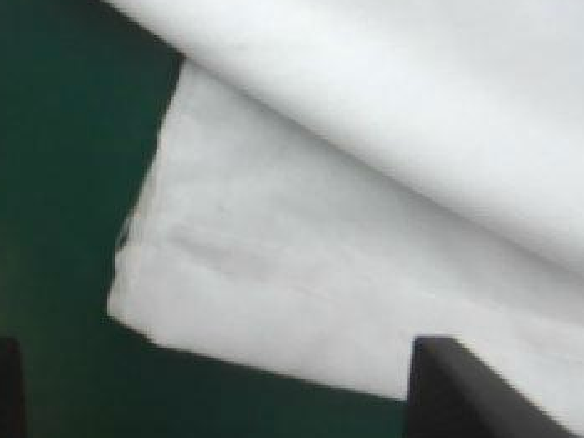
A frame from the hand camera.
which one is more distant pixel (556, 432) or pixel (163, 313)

pixel (163, 313)

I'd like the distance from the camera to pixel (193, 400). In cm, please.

17.2cm

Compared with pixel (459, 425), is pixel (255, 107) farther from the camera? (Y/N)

Y

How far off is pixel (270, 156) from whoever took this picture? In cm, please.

15.5cm

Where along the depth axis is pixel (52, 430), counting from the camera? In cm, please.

16.7cm

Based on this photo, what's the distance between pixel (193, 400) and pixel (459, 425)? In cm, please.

8.2cm

